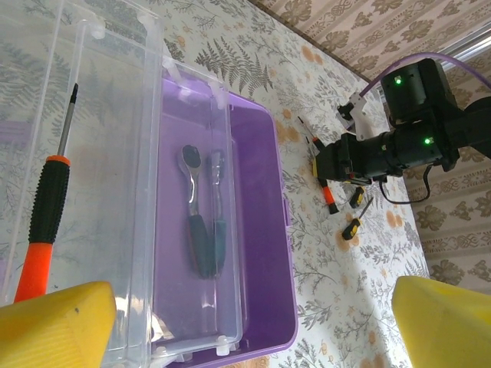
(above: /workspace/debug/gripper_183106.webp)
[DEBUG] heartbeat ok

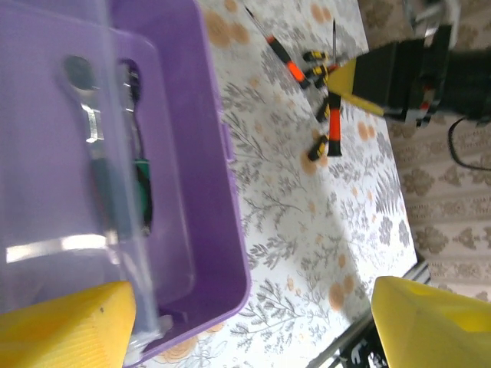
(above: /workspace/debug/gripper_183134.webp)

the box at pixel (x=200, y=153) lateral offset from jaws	left: 4 cm
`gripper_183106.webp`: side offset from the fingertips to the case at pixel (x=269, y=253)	right: 2 cm
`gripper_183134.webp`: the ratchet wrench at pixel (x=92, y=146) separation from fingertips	20 cm
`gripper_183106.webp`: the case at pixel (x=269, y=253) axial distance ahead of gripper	20 cm
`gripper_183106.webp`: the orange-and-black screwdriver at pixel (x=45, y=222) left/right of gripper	left
